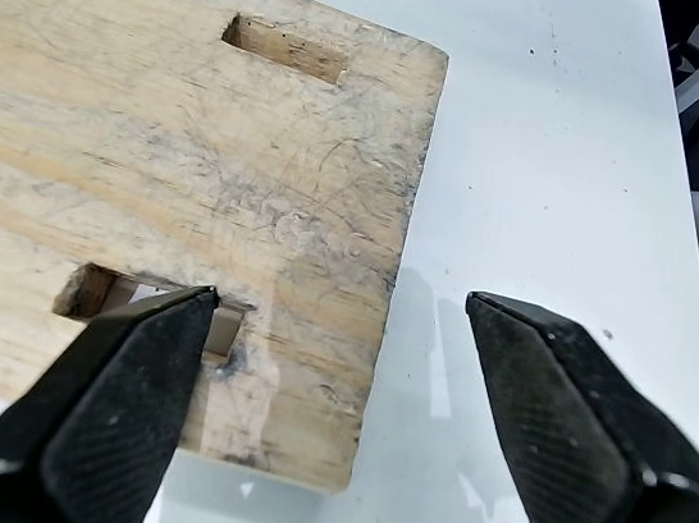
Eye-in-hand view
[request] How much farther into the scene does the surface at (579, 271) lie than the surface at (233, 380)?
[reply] 61 millimeters.
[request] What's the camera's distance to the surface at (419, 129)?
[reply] 118 millimeters.
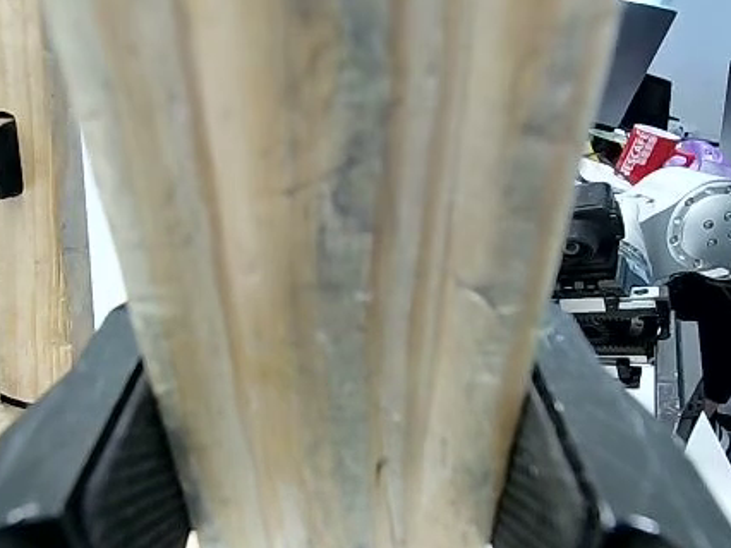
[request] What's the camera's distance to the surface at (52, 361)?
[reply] 220 millimeters.
